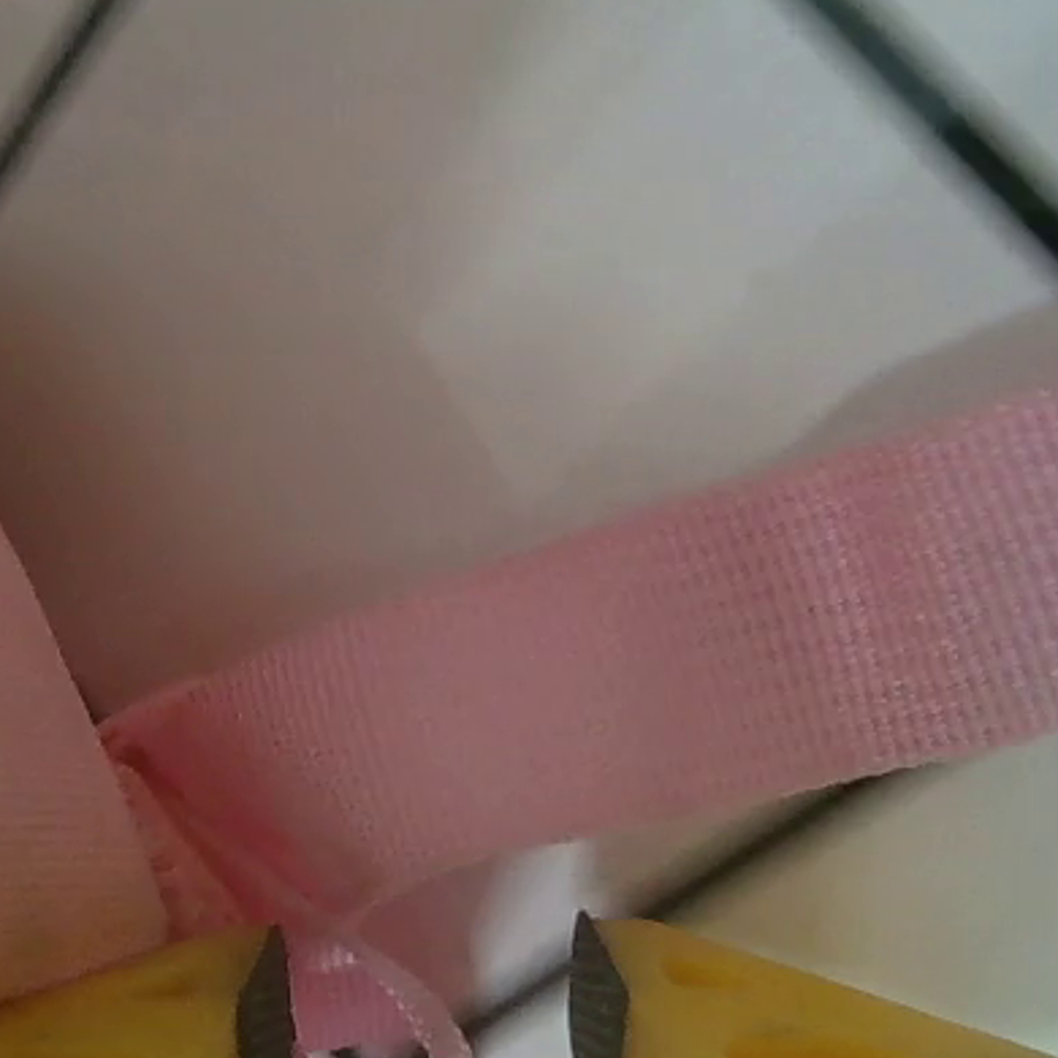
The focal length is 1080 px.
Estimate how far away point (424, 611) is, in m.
0.10
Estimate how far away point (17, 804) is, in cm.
8.2
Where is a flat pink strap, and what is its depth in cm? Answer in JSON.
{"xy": [758, 655], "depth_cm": 8.5}
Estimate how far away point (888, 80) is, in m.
0.08
